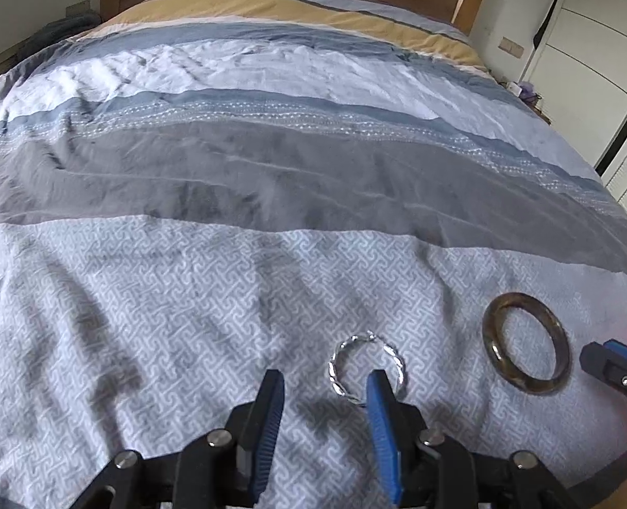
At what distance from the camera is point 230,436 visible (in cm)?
7.1

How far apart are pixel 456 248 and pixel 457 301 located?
0.047m

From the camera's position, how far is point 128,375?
0.121 meters

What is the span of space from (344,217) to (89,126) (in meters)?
0.303

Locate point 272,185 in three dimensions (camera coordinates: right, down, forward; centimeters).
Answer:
(-2.9, -5.0, 22.0)

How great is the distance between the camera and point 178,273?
160 millimetres

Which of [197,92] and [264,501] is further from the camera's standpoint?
[197,92]

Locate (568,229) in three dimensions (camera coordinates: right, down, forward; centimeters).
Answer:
(28.8, -4.0, 27.5)

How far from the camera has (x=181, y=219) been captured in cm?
18.5

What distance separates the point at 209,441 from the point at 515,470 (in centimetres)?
8.0

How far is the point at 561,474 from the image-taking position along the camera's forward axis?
0.354 feet

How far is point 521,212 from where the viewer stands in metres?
0.269

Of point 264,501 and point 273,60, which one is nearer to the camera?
point 264,501

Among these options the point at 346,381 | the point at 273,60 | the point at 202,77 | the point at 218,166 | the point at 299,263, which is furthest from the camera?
the point at 273,60

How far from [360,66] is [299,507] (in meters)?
0.644

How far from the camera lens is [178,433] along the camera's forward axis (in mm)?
110

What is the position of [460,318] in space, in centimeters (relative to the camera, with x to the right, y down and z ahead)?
(8.9, 3.7, 17.4)

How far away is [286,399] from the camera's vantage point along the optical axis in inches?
5.11

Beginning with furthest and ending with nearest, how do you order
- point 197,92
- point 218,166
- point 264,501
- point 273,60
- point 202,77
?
point 273,60 > point 202,77 > point 197,92 > point 218,166 > point 264,501

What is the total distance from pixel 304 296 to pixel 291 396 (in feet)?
0.176

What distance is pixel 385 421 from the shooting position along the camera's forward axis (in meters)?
0.079

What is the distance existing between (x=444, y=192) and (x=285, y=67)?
0.355m

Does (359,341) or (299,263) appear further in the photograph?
(299,263)
